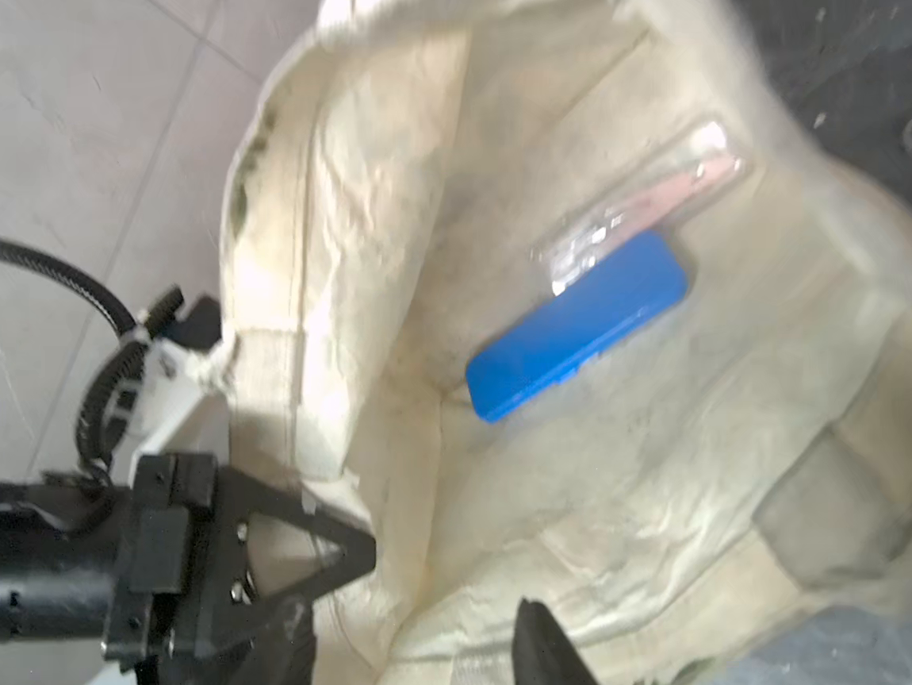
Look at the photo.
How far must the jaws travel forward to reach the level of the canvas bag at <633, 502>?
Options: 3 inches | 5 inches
5 inches
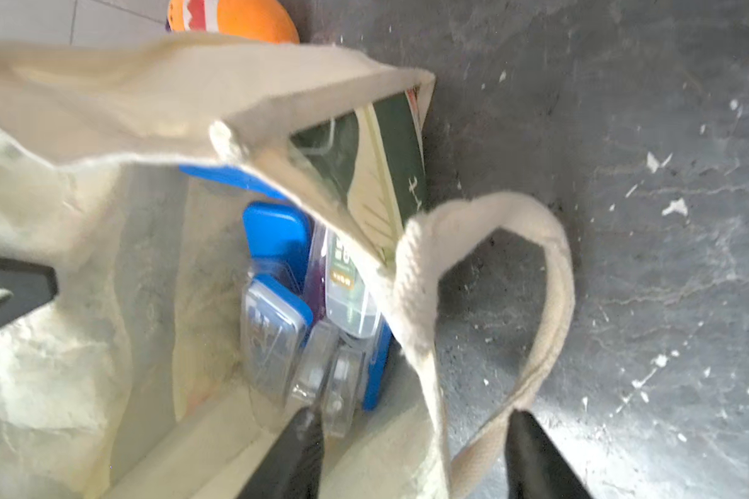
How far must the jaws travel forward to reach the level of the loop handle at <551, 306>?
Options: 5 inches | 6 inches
5 inches
